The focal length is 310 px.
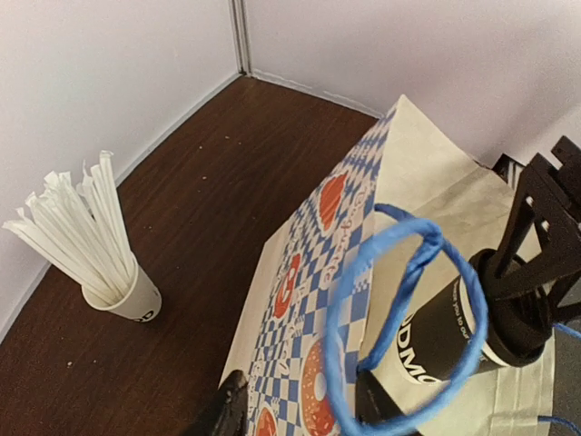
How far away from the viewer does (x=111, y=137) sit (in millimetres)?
515

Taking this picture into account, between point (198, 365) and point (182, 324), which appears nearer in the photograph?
point (198, 365)

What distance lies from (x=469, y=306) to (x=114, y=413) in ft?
1.533

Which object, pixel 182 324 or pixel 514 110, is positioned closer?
pixel 182 324

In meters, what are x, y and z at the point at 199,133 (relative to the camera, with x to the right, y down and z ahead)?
(-0.214, -0.201, 0.614)

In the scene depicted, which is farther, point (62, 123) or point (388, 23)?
point (388, 23)

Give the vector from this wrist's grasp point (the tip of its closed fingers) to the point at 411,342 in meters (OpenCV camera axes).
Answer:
(0.088, 0.038, 0.124)

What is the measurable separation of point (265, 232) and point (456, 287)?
0.345 meters

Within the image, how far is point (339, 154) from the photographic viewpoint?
0.577 meters

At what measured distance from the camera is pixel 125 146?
55.9cm

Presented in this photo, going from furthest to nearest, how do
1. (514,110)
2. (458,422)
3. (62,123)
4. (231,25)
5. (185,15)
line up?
(231,25)
(185,15)
(514,110)
(62,123)
(458,422)

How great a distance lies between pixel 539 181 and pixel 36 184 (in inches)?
25.76

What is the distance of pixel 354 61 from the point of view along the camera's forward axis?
0.609 m

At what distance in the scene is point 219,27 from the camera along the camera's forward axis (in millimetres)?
619

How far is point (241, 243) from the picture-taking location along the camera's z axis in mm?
479

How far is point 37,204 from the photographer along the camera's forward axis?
242 millimetres

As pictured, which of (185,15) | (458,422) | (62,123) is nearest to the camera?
(458,422)

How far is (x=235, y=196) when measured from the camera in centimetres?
52.7

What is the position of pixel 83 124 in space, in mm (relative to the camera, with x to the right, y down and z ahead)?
(-394, -187, 442)

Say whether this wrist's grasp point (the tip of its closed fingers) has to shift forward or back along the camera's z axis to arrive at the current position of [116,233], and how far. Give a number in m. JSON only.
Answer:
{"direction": "forward", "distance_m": 0.222}

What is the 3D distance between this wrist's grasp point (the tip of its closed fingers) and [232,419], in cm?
2.9

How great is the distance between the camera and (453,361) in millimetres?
180

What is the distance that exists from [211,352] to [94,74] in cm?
50.9

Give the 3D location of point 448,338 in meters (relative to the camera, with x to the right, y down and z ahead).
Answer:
(0.100, 0.074, 0.179)

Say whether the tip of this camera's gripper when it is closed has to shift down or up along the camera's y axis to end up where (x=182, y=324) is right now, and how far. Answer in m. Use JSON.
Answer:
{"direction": "down", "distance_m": 0.089}

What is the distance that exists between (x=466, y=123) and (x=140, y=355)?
0.759 m

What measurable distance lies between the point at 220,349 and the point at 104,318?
204mm
